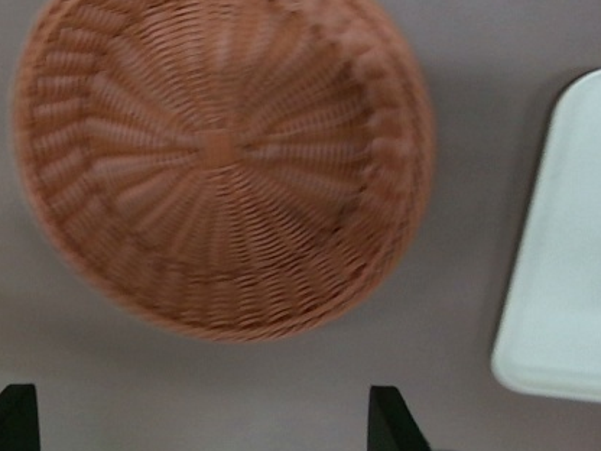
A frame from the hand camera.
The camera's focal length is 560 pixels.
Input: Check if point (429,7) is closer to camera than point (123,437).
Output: yes
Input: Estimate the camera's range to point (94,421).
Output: I'd say 0.564 m.
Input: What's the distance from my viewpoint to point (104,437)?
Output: Close to 0.572 m.
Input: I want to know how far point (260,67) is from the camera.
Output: Depth: 0.393 m.
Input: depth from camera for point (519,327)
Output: I'd estimate 0.474 m.
